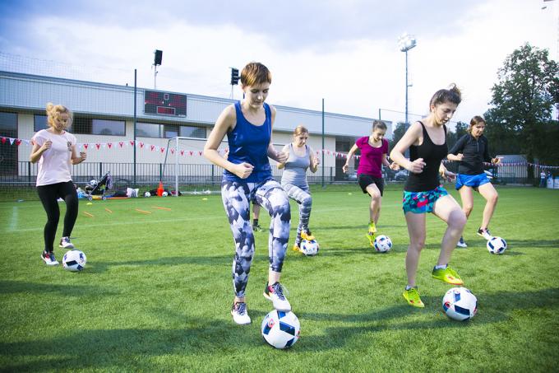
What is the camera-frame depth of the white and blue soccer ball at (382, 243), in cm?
559.8
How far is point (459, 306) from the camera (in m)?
3.04
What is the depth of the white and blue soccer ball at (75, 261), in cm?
444.1
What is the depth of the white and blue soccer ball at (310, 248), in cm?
532.0
